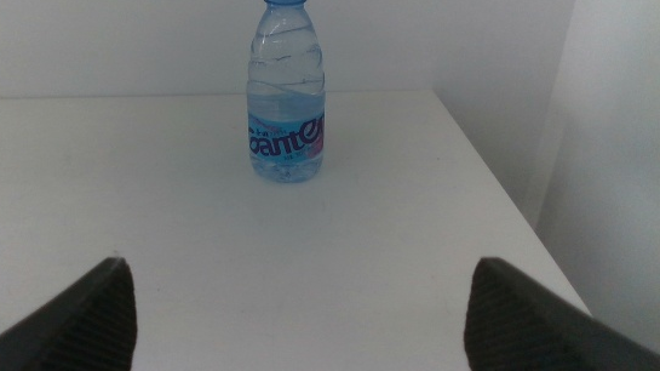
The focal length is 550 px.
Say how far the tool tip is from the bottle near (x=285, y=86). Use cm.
31.3 cm.
